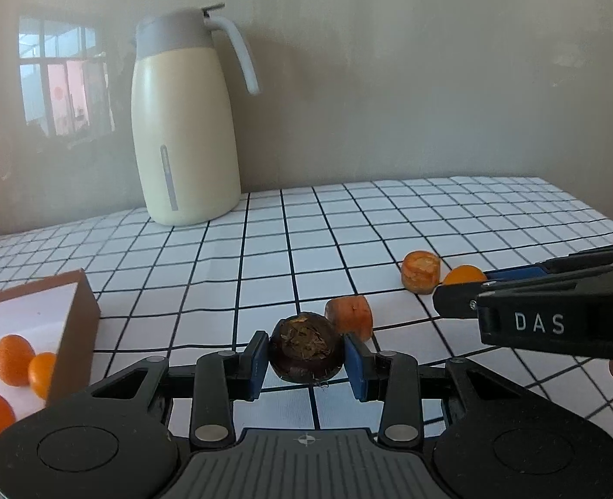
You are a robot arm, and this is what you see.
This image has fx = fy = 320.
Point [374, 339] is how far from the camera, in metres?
0.208 m
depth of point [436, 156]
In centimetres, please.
49.9 cm
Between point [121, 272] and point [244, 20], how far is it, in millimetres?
370 mm
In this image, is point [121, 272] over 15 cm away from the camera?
yes
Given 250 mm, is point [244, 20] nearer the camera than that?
no
